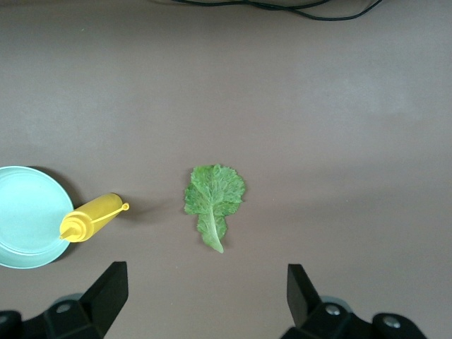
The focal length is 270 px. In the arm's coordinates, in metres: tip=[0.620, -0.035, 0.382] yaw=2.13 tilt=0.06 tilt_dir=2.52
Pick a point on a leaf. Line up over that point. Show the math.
Leaf: at (215, 190)
Going straight down, the gripper lands at: (210, 183)
Error right in the image ≈ 0.011 m
Error up in the image ≈ -0.013 m
Image right, in the arm's axes = (cos(yaw), sin(yaw)) = (cos(2.13), sin(2.13)) = (-0.531, 0.848)
Image up, in the arm's axes = (-sin(yaw), cos(yaw)) = (-0.848, -0.531)
Move = error right × image right + error up × image up = 0.011 × (-0.531, 0.848) + (-0.013) × (-0.848, -0.531) = (0.005, 0.016) m
Goal = tip + move = (0.620, -0.035) + (0.005, 0.016) = (0.625, -0.019) m
Length of the move = √(0.005² + 0.016²) = 0.017 m
Lined up before moving (within 0.02 m)? 0.017 < 0.02, so yes
